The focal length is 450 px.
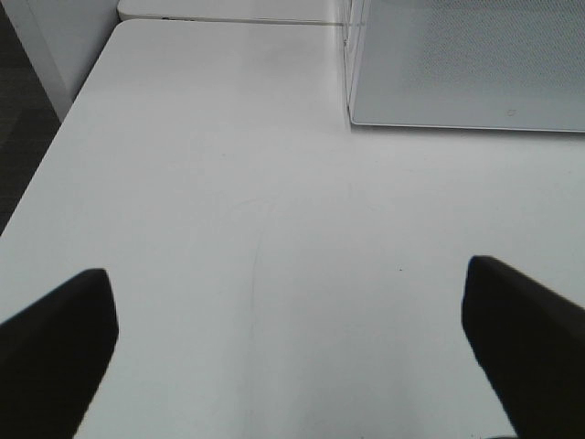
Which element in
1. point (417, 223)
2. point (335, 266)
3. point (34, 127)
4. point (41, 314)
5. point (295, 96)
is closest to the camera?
point (41, 314)

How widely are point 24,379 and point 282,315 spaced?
1.048 ft

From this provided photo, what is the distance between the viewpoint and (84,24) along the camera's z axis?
618 mm

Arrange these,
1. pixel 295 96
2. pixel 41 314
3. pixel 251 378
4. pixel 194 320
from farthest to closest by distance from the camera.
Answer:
1. pixel 295 96
2. pixel 194 320
3. pixel 251 378
4. pixel 41 314

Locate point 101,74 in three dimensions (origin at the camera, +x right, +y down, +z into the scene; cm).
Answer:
(-25.6, -16.9, 61.7)

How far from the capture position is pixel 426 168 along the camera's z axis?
0.507m

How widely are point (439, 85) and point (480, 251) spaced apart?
7.05 inches

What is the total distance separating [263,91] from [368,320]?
0.337 m

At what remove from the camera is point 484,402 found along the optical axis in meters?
0.349

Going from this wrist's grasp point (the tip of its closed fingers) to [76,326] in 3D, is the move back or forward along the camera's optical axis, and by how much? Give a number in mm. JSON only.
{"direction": "back", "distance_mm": 20}

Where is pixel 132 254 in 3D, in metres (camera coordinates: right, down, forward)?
(-0.150, 0.052, 0.431)

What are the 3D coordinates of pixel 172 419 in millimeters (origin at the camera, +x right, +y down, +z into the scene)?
(-88, 163, 338)

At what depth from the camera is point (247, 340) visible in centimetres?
37.7

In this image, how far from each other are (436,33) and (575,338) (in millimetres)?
414

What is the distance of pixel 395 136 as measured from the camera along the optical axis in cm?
54.1

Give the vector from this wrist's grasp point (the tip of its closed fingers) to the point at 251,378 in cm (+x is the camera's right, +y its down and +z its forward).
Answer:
(-3.1, 10.9, 23.7)

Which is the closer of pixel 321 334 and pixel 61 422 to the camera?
pixel 61 422

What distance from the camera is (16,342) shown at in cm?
8.3

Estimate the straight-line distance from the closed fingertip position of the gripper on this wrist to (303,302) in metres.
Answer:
0.286

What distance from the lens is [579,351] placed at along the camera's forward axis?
0.258 ft

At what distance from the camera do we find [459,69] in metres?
0.468

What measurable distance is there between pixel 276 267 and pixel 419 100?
0.804 ft

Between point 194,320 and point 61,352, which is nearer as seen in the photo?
point 61,352

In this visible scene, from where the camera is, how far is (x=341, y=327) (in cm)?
38.5

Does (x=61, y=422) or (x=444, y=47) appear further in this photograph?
(x=444, y=47)

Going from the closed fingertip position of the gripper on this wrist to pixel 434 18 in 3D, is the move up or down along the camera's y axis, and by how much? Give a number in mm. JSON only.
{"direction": "up", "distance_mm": 202}

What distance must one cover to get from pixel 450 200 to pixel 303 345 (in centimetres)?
22.2
